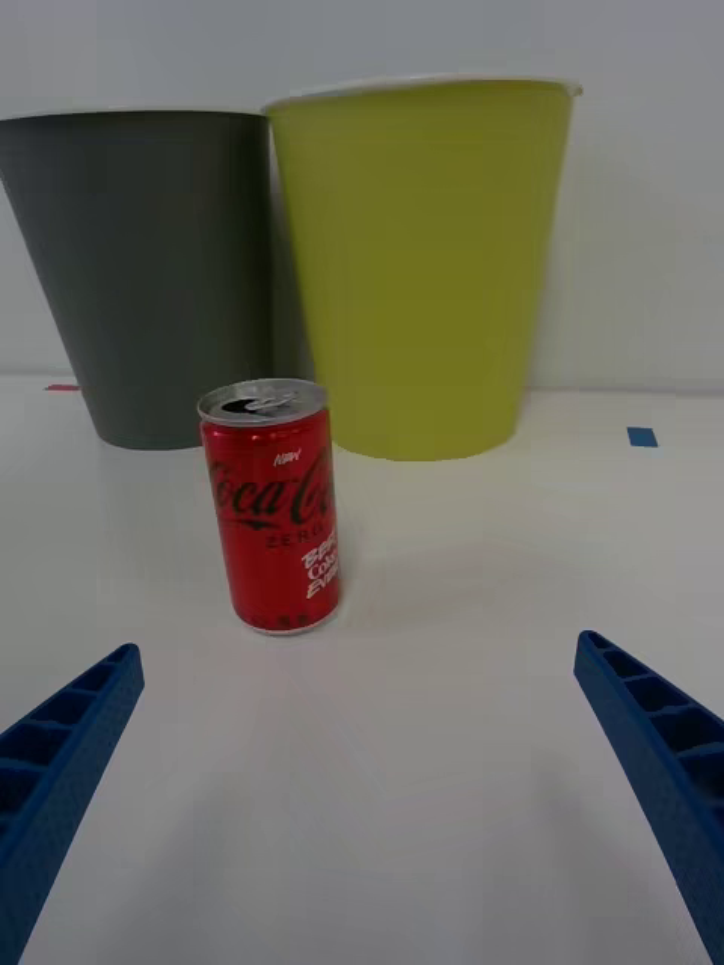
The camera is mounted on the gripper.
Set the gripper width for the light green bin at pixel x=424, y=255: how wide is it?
Something like 16.5cm.
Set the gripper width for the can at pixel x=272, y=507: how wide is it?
Something like 4.9cm.
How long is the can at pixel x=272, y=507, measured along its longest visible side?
It measures roughly 11.0cm.
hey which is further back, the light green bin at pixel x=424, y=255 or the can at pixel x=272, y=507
The light green bin sits farther back.
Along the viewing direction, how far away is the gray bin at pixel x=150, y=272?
39.6cm, roughly.
